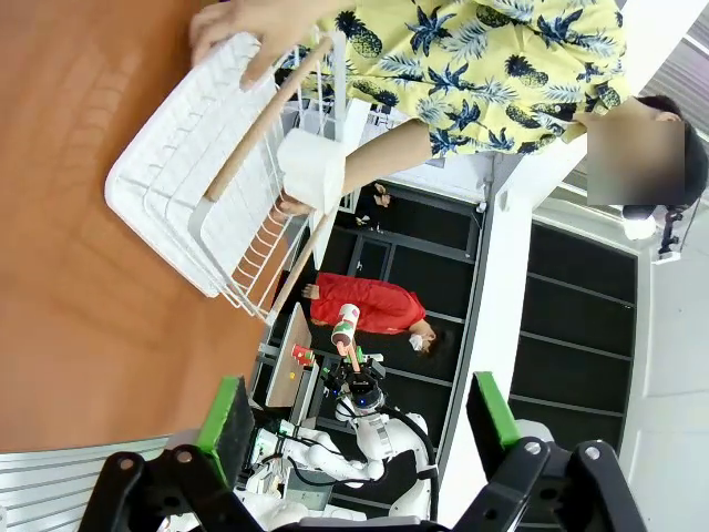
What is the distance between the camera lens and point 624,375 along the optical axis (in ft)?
11.254

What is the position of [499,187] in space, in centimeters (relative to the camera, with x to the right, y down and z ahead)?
(138.3, -80.3, 361.6)

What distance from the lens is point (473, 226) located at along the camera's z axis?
395.2cm

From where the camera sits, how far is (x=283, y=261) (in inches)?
47.40

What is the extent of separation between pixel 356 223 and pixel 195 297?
3365 mm

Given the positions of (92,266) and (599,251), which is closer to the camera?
(92,266)

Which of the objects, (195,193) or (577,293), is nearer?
(195,193)

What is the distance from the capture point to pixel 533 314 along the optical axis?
363.8 centimetres

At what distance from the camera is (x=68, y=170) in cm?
29.3

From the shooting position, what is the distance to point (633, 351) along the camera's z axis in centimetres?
348.2

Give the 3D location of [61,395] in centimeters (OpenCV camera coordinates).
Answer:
(-31.4, 13.2, 33.6)

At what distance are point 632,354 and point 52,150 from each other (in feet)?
15.244

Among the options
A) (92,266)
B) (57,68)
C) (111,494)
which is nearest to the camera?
(111,494)

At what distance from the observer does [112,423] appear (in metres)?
0.444

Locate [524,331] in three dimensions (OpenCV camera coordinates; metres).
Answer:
(1.633, 0.575, 3.592)

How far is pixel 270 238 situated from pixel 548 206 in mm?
3627

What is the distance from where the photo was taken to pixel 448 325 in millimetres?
3710

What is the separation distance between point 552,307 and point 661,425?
1.627 meters

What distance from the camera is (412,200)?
4.031 m

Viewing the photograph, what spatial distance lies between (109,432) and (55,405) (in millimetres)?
134

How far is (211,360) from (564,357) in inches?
143.84

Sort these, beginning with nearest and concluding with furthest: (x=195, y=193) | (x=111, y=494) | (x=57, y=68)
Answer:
(x=111, y=494)
(x=57, y=68)
(x=195, y=193)

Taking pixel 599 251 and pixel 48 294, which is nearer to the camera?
pixel 48 294
